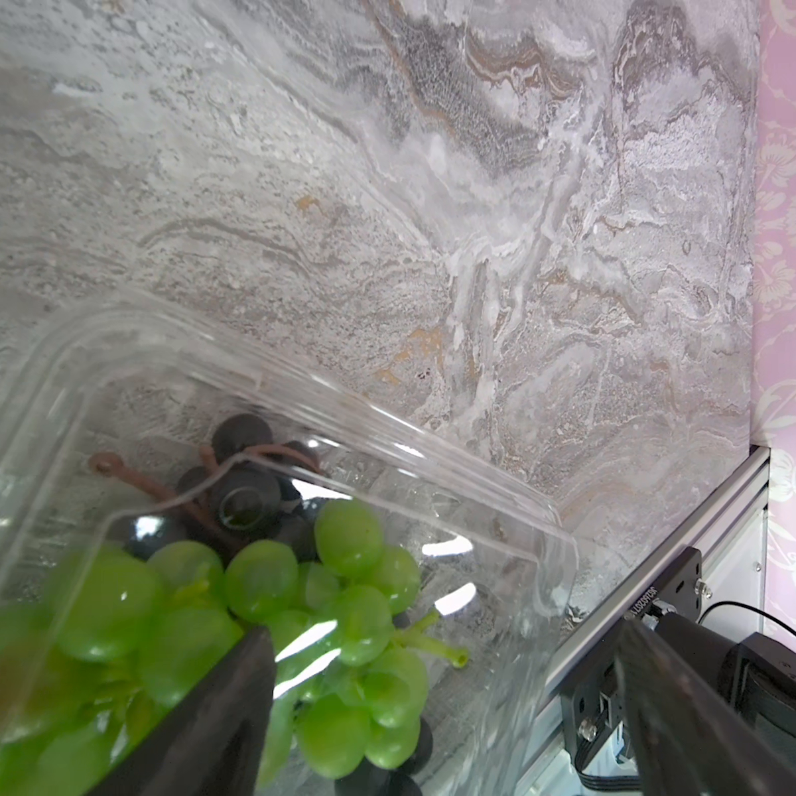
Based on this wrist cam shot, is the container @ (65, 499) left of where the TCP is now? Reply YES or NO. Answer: YES
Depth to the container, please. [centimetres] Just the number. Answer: 12.8
